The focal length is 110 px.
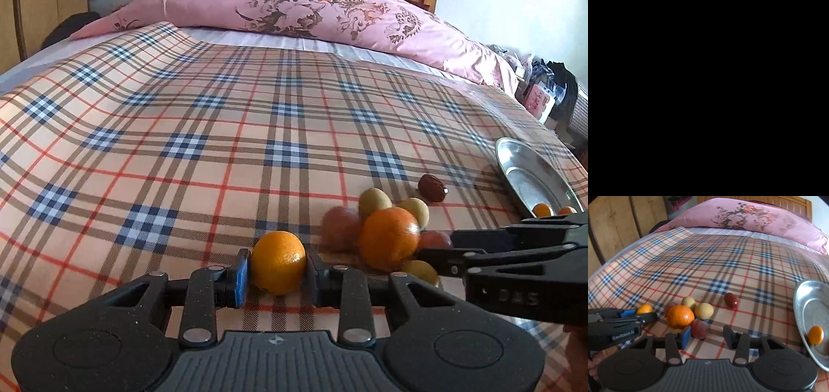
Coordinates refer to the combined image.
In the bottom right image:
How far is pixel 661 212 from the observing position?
1.56 meters

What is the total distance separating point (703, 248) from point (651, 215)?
199.9cm

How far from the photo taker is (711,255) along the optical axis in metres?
0.35

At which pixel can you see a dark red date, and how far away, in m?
(731, 300), 0.188 m

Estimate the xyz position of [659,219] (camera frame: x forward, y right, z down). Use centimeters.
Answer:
(161.2, -95.6, -161.4)

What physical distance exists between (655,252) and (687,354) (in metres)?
0.45

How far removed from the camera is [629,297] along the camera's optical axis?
261 mm

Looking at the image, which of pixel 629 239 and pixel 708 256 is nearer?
pixel 708 256

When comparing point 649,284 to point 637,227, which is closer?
point 649,284

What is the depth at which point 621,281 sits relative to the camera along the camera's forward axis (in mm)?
308

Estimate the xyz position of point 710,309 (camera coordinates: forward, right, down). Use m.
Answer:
(0.181, 0.004, 0.012)

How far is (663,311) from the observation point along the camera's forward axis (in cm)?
21.5

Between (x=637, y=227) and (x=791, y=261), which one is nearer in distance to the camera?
(x=791, y=261)

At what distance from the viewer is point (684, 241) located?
0.51m

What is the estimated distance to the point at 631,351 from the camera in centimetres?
5.6

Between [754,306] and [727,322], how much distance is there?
6.0 centimetres

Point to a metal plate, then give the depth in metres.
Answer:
(801, 304), 0.171 metres

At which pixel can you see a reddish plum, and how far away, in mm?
[699, 329], 153 mm

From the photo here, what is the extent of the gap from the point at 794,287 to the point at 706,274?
0.22m

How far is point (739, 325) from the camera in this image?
0.17 m
